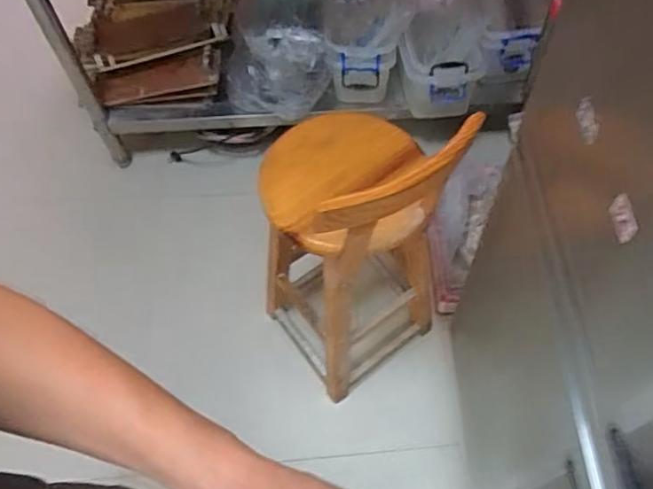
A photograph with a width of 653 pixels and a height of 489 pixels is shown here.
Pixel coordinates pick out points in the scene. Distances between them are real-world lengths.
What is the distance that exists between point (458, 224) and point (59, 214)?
1199 mm

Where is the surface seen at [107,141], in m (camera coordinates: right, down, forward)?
(-0.610, -0.293, 1.766)

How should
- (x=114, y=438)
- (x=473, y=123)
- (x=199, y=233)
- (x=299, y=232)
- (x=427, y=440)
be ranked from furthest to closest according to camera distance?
(x=199, y=233)
(x=427, y=440)
(x=299, y=232)
(x=473, y=123)
(x=114, y=438)

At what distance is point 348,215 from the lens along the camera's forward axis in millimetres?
812

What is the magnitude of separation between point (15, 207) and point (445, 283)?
1318mm

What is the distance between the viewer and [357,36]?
1.64 meters

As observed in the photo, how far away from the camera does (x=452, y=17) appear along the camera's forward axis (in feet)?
5.27

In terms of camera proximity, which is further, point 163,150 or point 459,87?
point 163,150

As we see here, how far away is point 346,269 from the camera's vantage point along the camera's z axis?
1023 mm

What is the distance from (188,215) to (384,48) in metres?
0.75

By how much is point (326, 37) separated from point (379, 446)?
1.04 meters

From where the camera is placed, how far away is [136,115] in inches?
67.23

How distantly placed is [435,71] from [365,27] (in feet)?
0.83

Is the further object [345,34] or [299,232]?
[345,34]

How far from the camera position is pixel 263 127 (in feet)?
5.67

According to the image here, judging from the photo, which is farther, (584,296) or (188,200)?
(188,200)

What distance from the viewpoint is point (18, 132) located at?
187.3 cm

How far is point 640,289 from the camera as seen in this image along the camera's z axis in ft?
3.29

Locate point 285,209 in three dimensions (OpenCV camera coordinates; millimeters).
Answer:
(-65, -59, 1003)

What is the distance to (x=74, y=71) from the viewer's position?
1.64 meters

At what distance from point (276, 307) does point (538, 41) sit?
3.288 ft

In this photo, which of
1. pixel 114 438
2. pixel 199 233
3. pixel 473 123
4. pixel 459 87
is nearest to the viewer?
pixel 114 438

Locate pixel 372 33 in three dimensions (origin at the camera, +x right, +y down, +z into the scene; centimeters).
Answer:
(12.9, -57.7, 160.2)
